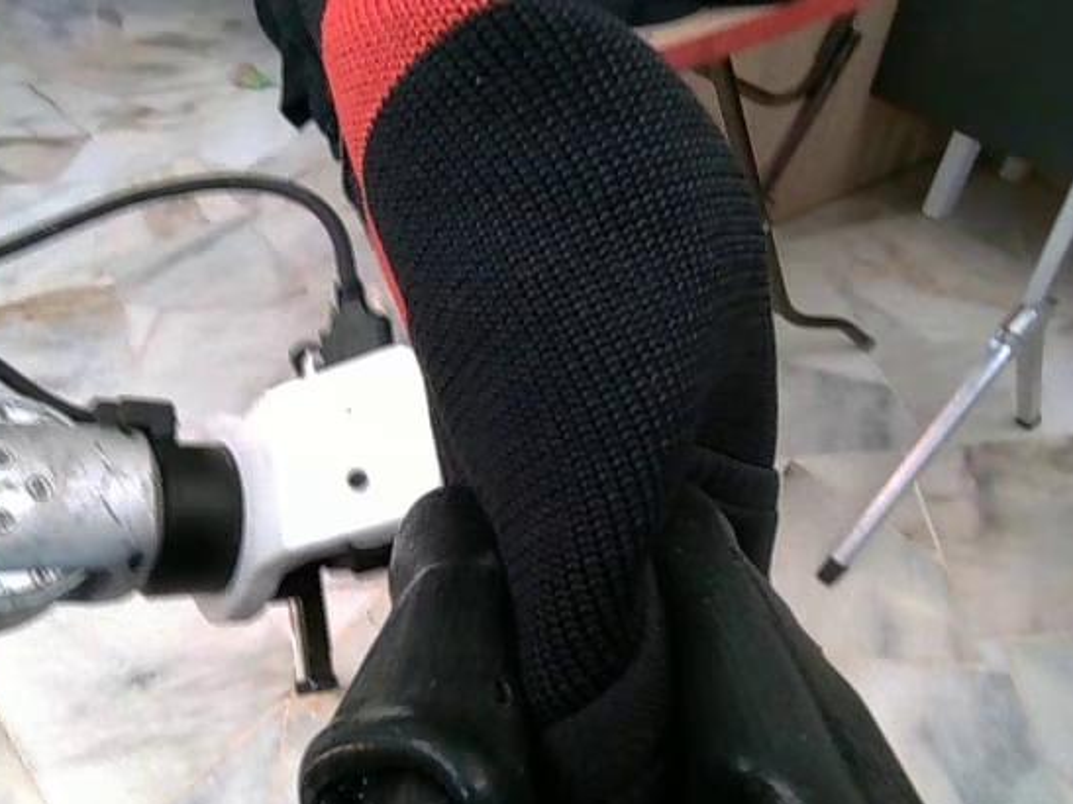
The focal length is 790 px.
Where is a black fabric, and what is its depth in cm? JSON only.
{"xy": [562, 206], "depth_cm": 6.4}
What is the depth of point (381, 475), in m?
0.232
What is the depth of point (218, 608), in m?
0.255
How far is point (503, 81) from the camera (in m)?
0.065
